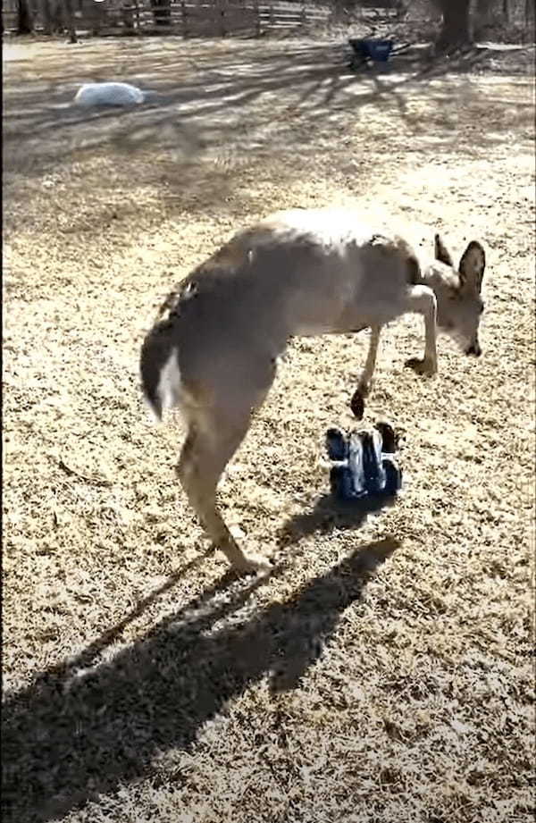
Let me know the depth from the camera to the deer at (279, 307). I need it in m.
4.468
